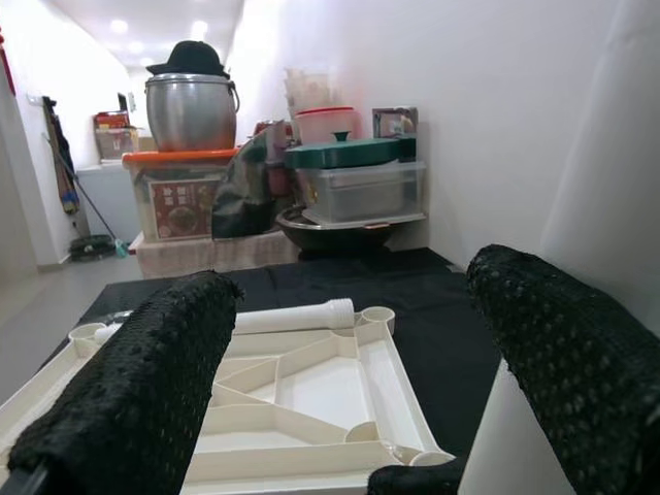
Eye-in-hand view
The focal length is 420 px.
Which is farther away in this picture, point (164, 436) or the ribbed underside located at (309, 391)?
The ribbed underside located at (309, 391).

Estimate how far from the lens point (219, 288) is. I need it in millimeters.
Approx. 93 millimeters.

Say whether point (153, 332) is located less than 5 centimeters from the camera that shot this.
No.

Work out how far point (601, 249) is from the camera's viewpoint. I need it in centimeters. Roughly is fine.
Approx. 9 centimeters.

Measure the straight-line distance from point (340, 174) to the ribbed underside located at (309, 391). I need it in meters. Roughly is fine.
Approx. 0.54 meters.

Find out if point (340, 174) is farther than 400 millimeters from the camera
Yes.

